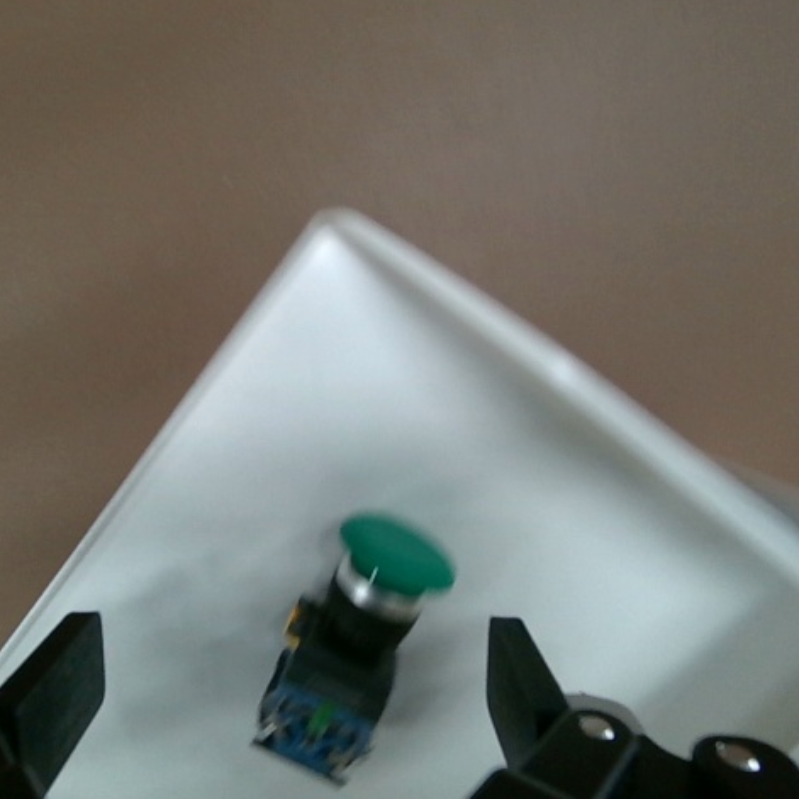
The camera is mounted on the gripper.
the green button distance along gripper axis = 3 inches
